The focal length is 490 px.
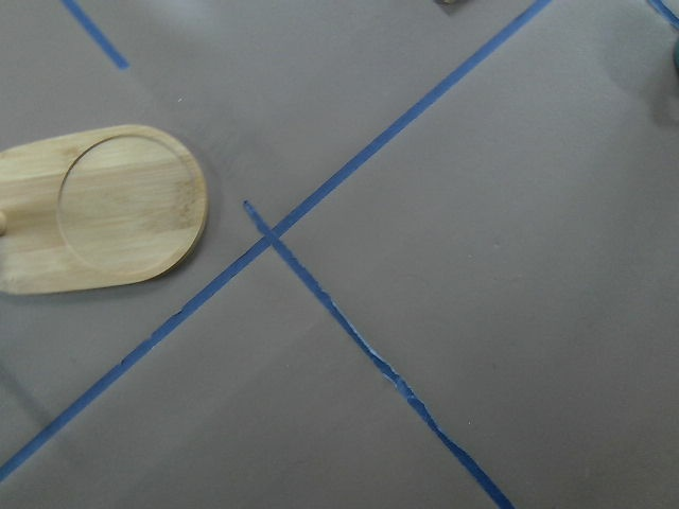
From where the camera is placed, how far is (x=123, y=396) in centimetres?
42.2

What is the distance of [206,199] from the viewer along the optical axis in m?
0.433

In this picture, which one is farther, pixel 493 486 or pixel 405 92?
pixel 405 92

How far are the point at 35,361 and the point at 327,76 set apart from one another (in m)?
0.358

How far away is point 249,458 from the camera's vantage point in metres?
0.414

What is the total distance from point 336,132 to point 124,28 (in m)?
0.221

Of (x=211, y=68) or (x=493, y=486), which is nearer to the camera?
(x=493, y=486)

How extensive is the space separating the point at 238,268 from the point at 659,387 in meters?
0.371

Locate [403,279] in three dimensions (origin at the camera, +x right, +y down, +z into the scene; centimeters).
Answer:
(5.5, 1.9, 42.7)

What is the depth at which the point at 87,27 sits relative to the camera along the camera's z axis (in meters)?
0.456

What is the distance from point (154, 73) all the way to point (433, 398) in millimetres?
380

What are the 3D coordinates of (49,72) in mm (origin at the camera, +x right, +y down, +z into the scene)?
(-267, -170, 452)

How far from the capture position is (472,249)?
1.405 ft

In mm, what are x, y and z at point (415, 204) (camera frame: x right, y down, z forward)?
(66, -47, 434)

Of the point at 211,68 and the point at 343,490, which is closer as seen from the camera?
the point at 343,490

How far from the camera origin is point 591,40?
1.467 ft

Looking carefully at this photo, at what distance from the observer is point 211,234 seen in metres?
0.434

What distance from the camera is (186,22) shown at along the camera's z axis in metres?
0.455

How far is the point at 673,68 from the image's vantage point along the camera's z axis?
1.452ft

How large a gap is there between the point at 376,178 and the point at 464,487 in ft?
0.889

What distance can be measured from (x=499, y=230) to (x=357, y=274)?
5.09 inches
